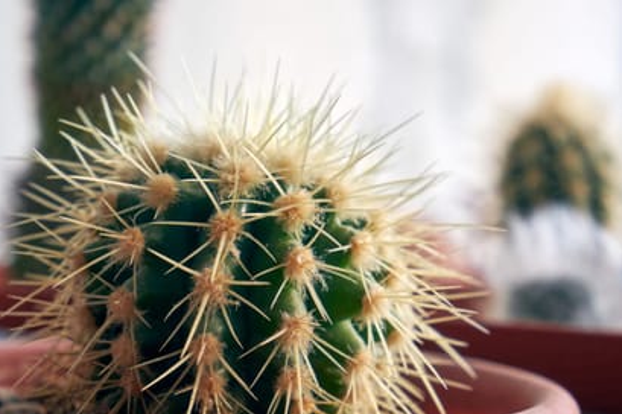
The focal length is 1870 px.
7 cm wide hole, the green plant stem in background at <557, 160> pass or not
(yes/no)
Yes
